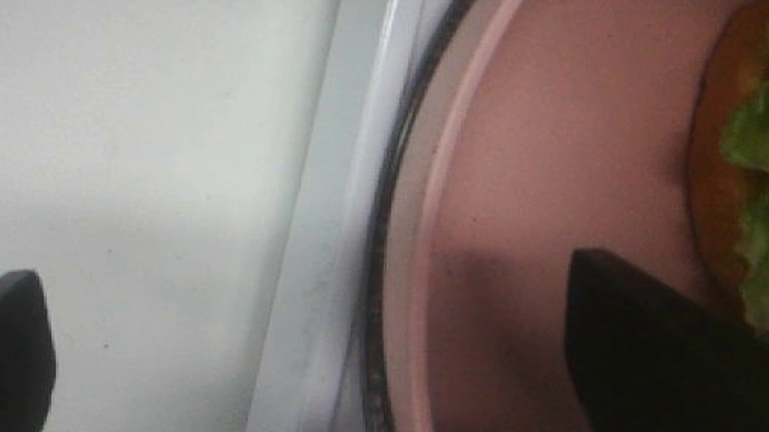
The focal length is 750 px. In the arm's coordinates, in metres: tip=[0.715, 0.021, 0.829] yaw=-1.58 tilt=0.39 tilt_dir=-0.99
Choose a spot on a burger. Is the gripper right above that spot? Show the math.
Burger: at (736, 136)
Spot straight below the gripper: (189, 189)
Error right in the image ≈ 0.091 m
Error up in the image ≈ 0.024 m
Image right, in the arm's axes = (cos(yaw), sin(yaw)) = (cos(-1.58), sin(-1.58)) = (-0.009, -1.000)
Image up, in the arm's axes = (-sin(yaw), cos(yaw)) = (1.000, -0.009)
Move = error right × image right + error up × image up = 0.091 × (-0.009, -1.000) + 0.024 × (1.000, -0.009) = (0.023, -0.091) m
Goal = tip + move = (0.715, 0.021) + (0.023, -0.091) = (0.738, -0.070) m
Length of the move = √(0.023² + (-0.091)²) = 0.094 m
Lined up (within 0.02 m)? 0.094 ≥ 0.02, so no
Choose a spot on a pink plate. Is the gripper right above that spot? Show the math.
Pink plate: at (544, 139)
Spot straight below the gripper: (189, 189)
Error right in the image ≈ 0.069 m
Error up in the image ≈ 0.020 m
Image right, in the arm's axes = (cos(yaw), sin(yaw)) = (cos(-1.58), sin(-1.58)) = (-0.009, -1.000)
Image up, in the arm's axes = (-sin(yaw), cos(yaw)) = (1.000, -0.009)
Move = error right × image right + error up × image up = 0.069 × (-0.009, -1.000) + 0.020 × (1.000, -0.009) = (0.019, -0.069) m
Goal = tip + move = (0.715, 0.021) + (0.019, -0.069) = (0.734, -0.048) m
Length of the move = √(0.019² + (-0.069)²) = 0.072 m
Lined up (within 0.02 m)? 0.072 ≥ 0.02, so no
